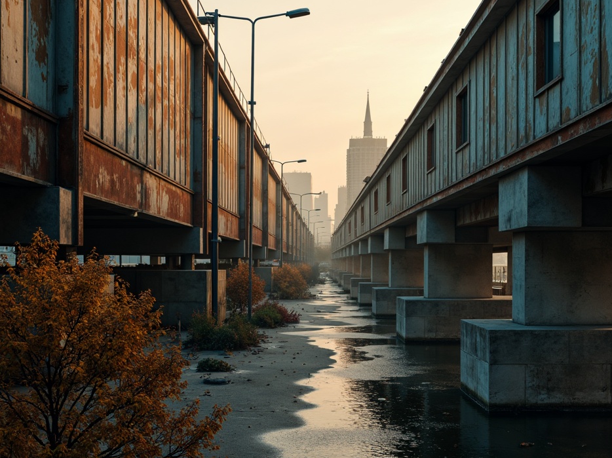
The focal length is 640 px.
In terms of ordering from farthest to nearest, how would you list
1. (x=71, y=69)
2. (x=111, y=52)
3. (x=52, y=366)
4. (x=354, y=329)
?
(x=354, y=329)
(x=111, y=52)
(x=71, y=69)
(x=52, y=366)

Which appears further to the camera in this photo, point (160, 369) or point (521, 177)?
point (521, 177)

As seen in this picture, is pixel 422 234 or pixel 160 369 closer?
pixel 160 369

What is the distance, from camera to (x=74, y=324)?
6.31 m

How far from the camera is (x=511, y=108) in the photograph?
39.6 feet

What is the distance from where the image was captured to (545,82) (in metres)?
10.9

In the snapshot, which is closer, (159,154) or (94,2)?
(94,2)

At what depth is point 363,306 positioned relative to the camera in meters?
40.3

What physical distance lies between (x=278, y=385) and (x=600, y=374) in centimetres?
639

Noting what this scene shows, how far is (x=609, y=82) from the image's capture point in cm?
827

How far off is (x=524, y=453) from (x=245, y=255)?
28.4 meters

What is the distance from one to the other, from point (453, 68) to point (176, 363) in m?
11.8

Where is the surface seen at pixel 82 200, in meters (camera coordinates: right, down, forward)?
(-4.09, -0.52, 11.75)

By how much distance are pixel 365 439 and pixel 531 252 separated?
529 centimetres

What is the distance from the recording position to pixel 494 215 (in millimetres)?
16563

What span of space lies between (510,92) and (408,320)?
11310 mm

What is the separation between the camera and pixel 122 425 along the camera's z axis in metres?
6.18

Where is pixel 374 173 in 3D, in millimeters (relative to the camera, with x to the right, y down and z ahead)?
(3772, -3034, 35456)

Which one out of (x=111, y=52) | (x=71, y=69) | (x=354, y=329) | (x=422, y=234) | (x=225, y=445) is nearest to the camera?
(x=225, y=445)

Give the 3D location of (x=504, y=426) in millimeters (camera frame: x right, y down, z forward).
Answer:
(3351, 3323, 10926)

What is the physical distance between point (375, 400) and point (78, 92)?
8030mm

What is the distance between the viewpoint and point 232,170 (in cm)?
3259

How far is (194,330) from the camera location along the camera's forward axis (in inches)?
769
